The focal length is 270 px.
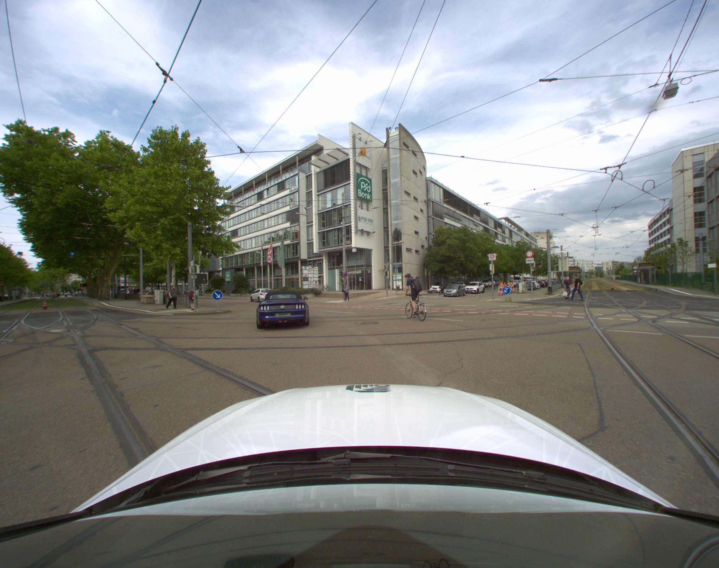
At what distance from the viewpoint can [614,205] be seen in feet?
50.4

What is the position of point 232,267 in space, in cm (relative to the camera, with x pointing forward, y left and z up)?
(6714, 3284, 359)

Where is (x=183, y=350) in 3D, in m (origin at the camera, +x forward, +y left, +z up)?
(6.63, 4.45, -1.67)

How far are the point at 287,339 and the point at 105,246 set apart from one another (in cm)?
4405

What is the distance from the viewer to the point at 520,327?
849 centimetres

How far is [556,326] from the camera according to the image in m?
8.64

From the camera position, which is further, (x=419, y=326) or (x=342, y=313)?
(x=342, y=313)

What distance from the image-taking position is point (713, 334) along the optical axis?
265 inches

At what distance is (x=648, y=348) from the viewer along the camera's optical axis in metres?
5.61

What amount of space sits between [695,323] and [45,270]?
11805 cm

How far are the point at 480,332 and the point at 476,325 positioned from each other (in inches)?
56.4

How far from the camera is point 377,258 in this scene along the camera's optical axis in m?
43.5

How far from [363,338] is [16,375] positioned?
22.6 ft

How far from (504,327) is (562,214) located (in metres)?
12.7

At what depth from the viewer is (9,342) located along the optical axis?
28.3 ft

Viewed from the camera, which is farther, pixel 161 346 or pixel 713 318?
pixel 713 318

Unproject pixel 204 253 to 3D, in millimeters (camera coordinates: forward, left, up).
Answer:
(25555, 15236, 2741)

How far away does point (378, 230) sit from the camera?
43813 mm

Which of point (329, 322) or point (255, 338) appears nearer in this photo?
point (255, 338)

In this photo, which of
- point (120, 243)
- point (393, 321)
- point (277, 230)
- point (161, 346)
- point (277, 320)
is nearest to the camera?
point (161, 346)

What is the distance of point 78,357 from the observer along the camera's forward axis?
6246 mm

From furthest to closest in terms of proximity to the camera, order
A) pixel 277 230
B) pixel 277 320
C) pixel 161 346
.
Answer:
pixel 277 230 → pixel 277 320 → pixel 161 346

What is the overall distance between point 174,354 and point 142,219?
61.7 ft
